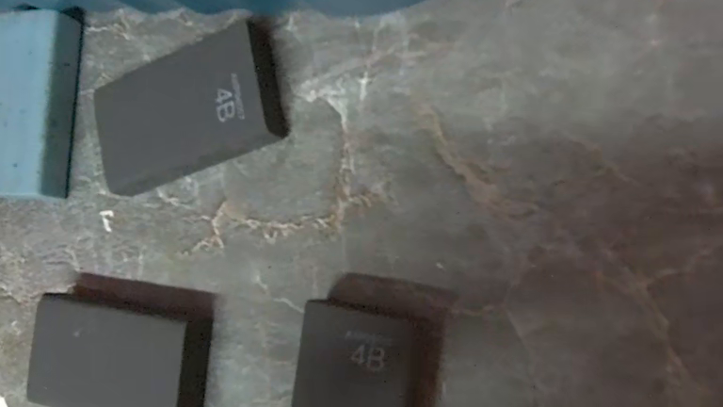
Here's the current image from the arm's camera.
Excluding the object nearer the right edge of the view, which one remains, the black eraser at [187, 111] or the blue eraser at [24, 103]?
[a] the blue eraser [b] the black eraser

a

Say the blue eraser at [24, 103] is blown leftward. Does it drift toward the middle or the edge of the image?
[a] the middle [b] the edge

b

